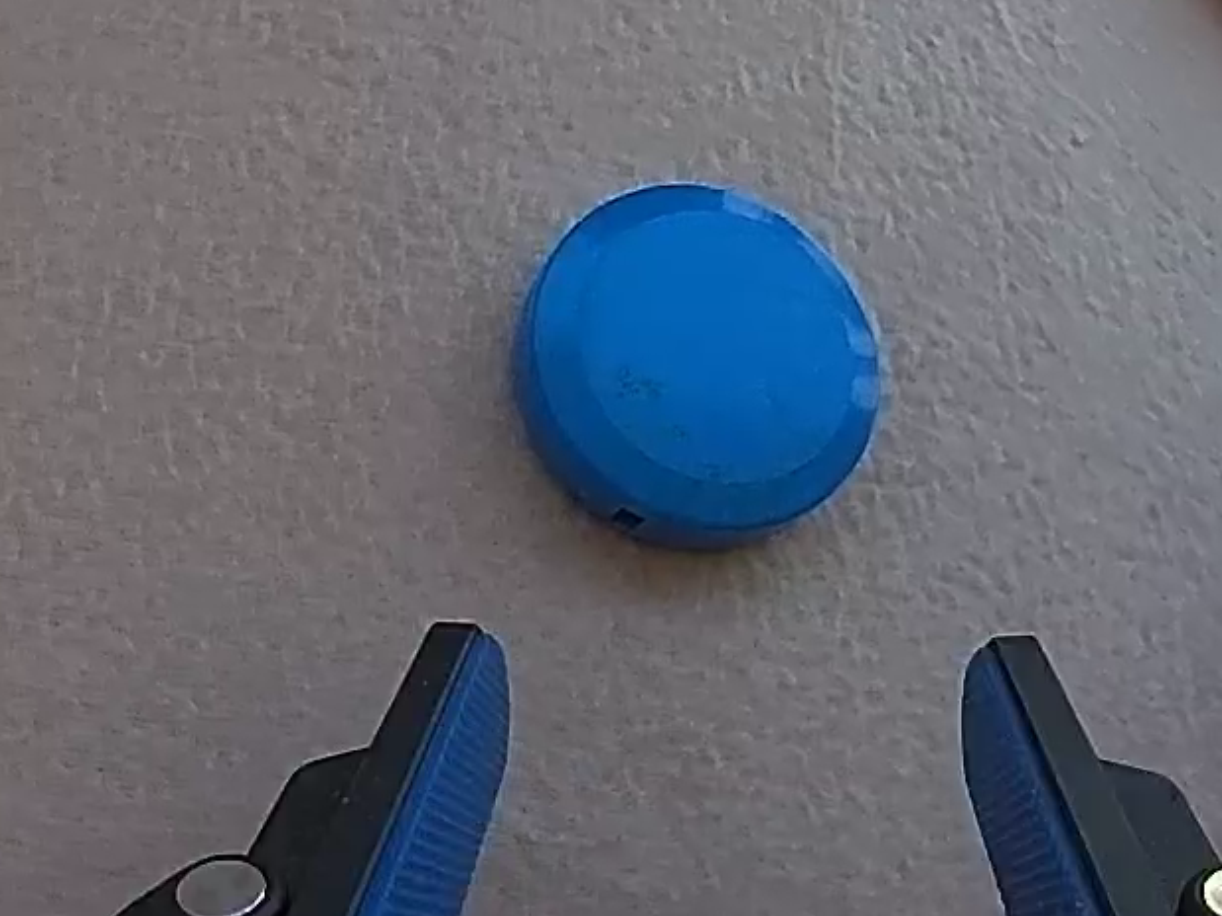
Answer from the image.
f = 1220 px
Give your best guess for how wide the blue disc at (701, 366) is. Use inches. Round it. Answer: Something like 2in.
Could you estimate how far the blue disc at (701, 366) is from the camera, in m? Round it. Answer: That's 0.16m.
